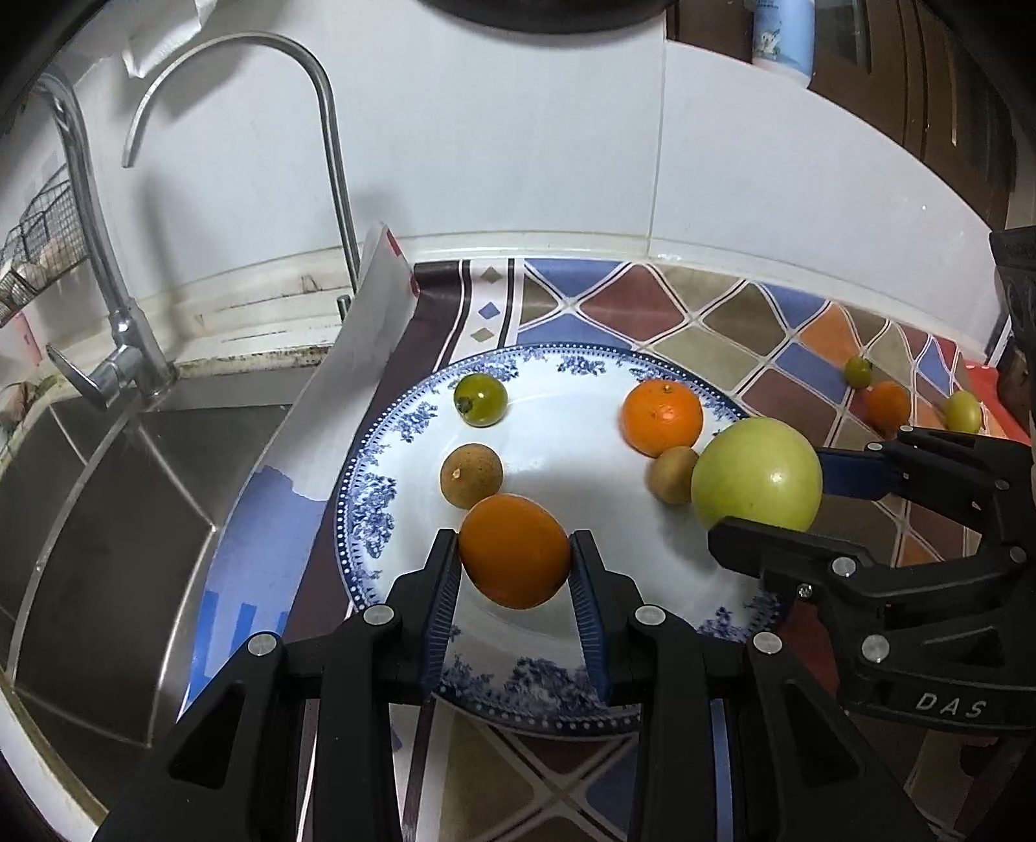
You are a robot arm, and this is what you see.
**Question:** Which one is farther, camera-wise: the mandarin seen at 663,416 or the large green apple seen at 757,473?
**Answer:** mandarin

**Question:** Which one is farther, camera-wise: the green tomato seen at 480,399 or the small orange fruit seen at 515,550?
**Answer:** green tomato

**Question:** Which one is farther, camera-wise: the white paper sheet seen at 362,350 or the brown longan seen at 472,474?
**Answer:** white paper sheet

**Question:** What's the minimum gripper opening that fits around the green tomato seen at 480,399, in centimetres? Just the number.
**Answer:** 2.7

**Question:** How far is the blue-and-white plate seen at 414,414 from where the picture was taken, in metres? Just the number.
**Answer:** 0.204

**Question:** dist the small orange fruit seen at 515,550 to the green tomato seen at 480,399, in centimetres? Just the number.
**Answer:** 10.7

